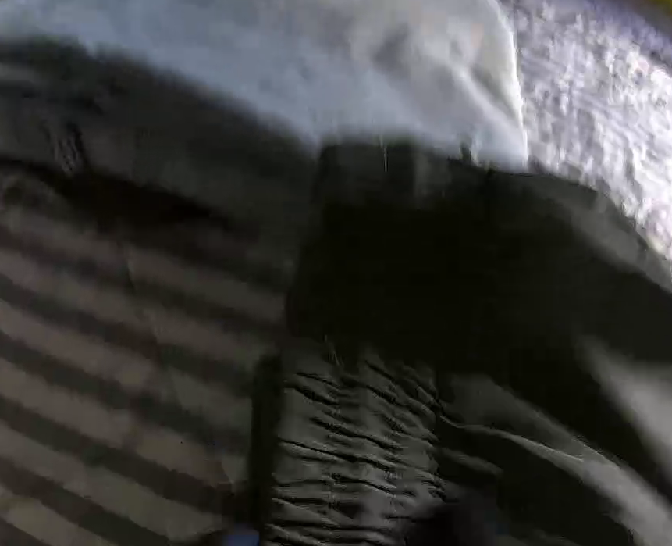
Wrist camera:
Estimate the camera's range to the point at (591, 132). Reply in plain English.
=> Looks like 332 mm.
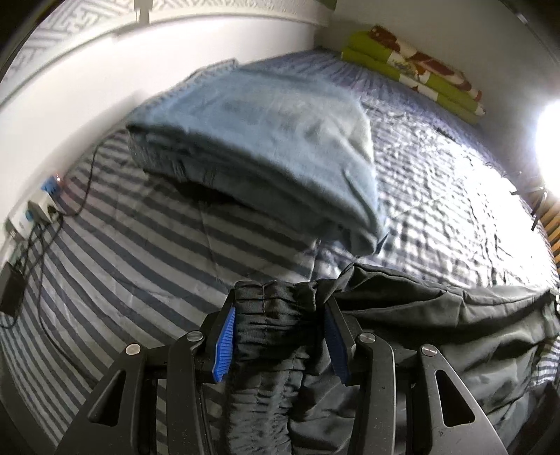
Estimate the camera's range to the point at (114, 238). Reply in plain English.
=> Looks like 185 mm.
